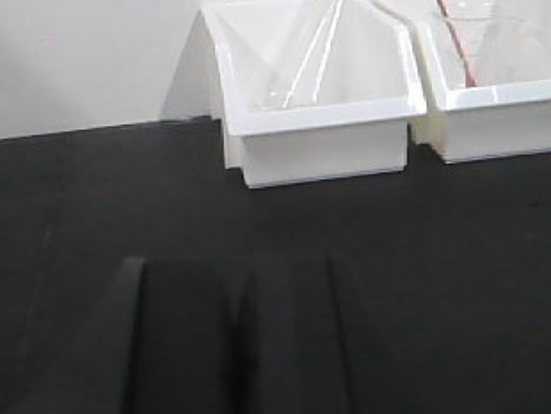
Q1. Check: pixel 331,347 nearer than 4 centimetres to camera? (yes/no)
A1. no

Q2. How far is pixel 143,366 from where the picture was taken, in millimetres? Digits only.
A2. 95

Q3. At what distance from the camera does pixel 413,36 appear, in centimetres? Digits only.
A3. 69.7

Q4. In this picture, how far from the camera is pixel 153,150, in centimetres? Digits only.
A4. 78.6

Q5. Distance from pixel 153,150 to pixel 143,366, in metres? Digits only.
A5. 0.701

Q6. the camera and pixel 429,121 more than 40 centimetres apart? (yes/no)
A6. yes

